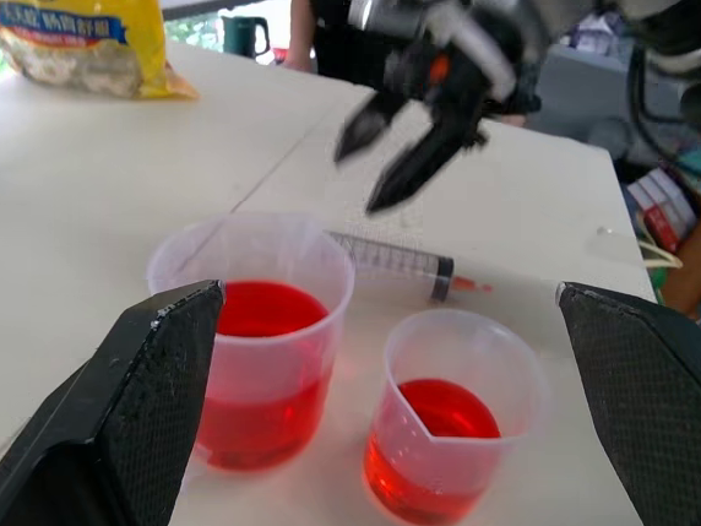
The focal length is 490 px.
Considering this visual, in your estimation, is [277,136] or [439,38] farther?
[277,136]

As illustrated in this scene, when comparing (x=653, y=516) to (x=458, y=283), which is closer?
(x=653, y=516)

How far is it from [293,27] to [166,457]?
3.621 feet

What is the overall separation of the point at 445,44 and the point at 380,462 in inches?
8.63

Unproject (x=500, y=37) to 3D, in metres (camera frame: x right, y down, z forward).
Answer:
(0.079, -0.119, 0.254)

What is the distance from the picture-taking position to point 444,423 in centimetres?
25.7

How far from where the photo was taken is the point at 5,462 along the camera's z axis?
5.4cm

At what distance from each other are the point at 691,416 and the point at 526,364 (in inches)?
6.93

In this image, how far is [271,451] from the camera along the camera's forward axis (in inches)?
9.49

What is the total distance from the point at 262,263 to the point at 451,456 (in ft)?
0.457

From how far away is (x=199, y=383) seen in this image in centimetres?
8.4

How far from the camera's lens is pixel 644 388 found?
74 millimetres

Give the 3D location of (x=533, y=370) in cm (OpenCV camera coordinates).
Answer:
(8.7, 5.1, 22.9)

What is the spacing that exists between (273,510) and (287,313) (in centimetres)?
10.0

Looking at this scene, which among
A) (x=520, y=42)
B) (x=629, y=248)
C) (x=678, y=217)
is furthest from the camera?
(x=678, y=217)

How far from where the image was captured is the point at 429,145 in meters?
0.284

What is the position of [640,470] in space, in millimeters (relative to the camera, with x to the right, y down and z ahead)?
(44, 32, 74)

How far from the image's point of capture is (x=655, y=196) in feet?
4.501

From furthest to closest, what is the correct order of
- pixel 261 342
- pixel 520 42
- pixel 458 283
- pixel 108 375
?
1. pixel 458 283
2. pixel 520 42
3. pixel 261 342
4. pixel 108 375

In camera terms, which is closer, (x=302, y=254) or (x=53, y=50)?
(x=302, y=254)

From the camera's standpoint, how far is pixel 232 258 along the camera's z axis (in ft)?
0.862

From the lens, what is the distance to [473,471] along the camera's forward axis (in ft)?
0.684

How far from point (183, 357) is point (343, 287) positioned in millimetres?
156
